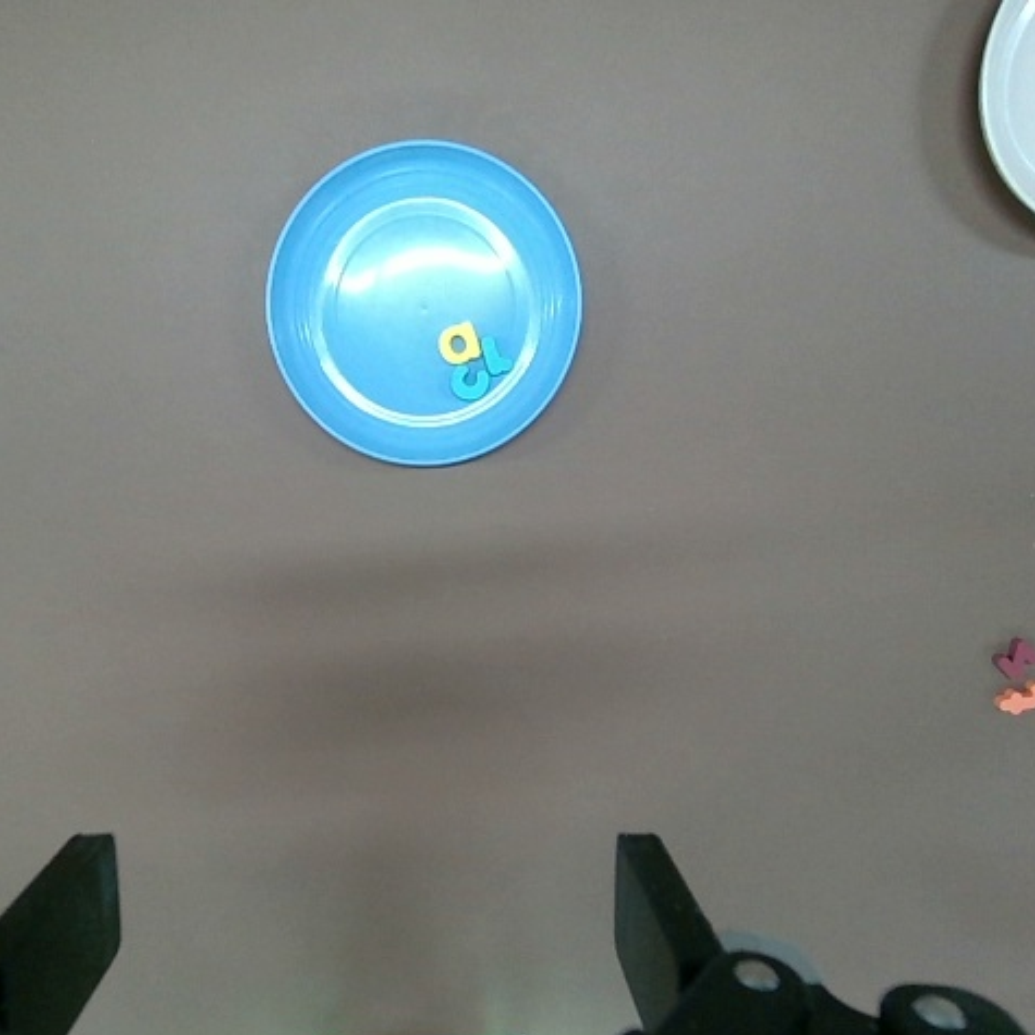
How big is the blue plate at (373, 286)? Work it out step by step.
Physical size ≈ 19.8 cm
Opposite edges: (424, 142), (424, 465)
Size in the image = 465 − 142 = 323 px
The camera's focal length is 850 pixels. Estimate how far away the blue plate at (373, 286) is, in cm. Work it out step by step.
Distance from the camera = focal length × physical size / size in the image = 850 × 19.8 / 323 = 52.1 cm
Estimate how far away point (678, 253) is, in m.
0.541
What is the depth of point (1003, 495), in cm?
56.8
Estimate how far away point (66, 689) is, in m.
0.607
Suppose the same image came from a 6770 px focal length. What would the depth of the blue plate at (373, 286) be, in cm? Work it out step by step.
Distance from the camera = focal length × physical size / size in the image = 6770 × 19.8 / 323 = 415.0 cm
